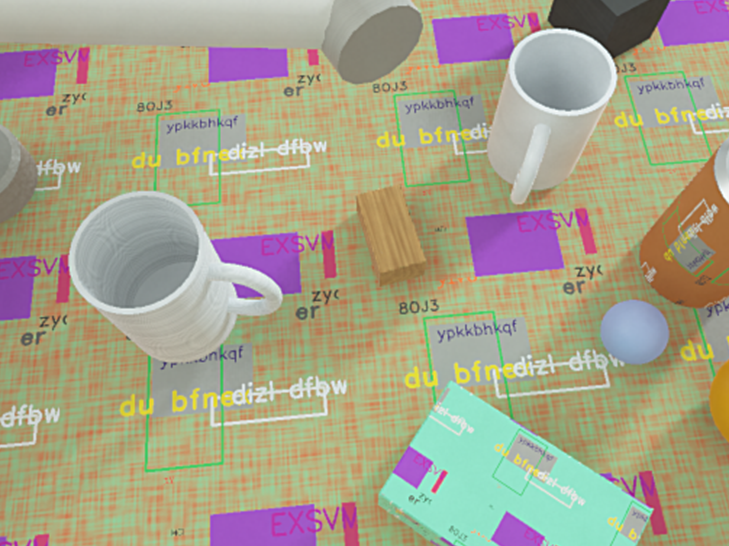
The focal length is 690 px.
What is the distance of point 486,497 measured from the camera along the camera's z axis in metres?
0.341

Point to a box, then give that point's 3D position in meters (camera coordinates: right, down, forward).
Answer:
(513, 504), at (0.073, 0.113, 0.339)

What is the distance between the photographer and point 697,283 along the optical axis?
420mm

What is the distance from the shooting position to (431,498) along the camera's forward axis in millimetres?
341

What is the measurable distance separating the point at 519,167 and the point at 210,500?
0.291 m

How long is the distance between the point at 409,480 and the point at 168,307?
0.496 ft

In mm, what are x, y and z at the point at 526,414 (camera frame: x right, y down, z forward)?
(101, 88, 432)

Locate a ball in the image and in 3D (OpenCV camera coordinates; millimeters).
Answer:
(634, 332), at (161, 35, 412)

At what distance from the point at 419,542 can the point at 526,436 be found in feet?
0.341

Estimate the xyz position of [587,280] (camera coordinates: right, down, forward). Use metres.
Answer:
(0.151, 0.005, 0.465)

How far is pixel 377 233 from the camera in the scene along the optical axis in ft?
1.481

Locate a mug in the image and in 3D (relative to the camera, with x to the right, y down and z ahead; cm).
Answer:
(557, 84), at (13.4, -13.1, 47.5)

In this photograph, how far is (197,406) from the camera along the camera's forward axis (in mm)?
437

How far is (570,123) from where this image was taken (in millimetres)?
415

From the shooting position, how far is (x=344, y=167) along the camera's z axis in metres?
0.500

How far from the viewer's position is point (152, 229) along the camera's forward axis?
0.420 meters

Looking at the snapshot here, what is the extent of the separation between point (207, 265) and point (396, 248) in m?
0.127
